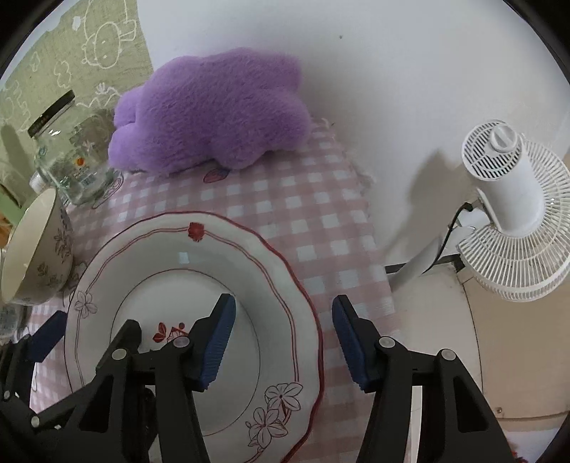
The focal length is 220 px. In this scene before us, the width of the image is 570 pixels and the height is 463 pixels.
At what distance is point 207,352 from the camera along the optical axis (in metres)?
0.074

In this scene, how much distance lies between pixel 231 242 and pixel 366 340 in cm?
8.8

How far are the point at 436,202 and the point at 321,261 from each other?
0.487m

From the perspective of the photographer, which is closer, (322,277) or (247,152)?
(322,277)

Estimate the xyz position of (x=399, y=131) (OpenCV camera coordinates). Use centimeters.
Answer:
(18.8, -18.2, 28.5)

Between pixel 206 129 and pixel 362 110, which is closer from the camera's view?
pixel 206 129

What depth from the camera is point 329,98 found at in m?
0.241

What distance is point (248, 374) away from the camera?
11.3cm

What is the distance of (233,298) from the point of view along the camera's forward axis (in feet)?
0.385

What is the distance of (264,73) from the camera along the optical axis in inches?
5.88

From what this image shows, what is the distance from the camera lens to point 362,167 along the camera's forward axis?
1.150ft

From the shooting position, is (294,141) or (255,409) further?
(294,141)

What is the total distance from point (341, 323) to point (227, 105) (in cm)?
17.7

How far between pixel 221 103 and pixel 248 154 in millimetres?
52

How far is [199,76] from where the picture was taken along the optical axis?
137mm

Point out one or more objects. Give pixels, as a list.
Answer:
- white fan (513, 210)

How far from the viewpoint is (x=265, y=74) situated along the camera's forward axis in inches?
5.91

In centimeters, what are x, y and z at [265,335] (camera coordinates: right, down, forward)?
(-0.9, 4.9, 11.0)
